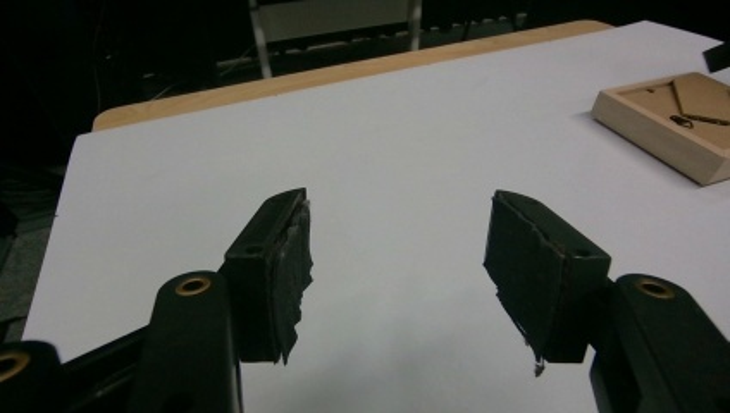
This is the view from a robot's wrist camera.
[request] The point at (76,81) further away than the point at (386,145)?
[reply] Yes.
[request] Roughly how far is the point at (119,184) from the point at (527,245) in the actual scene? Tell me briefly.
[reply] The real-world distance between the point at (119,184) and the point at (527,245) is approximately 32.7 cm.
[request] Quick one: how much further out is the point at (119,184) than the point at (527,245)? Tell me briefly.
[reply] Relative to the point at (527,245), the point at (119,184) is further back by 22.1 cm.
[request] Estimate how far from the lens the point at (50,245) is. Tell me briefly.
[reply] From the lens, the point at (50,245) is about 25.8 cm away.
